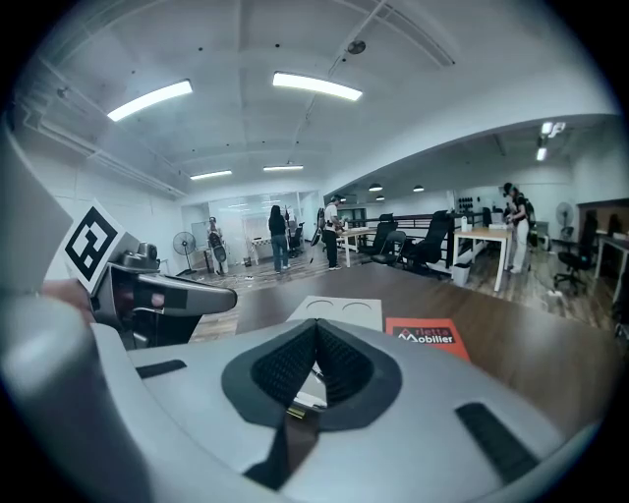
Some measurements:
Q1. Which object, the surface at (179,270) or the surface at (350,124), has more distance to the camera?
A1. The surface at (179,270)

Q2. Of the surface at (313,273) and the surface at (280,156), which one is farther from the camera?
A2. The surface at (280,156)

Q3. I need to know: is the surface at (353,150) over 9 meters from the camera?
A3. Nope

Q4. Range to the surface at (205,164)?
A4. 3.55 meters

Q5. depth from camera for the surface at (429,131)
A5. 1.63 meters

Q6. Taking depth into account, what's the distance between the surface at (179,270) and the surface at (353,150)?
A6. 6.21 meters

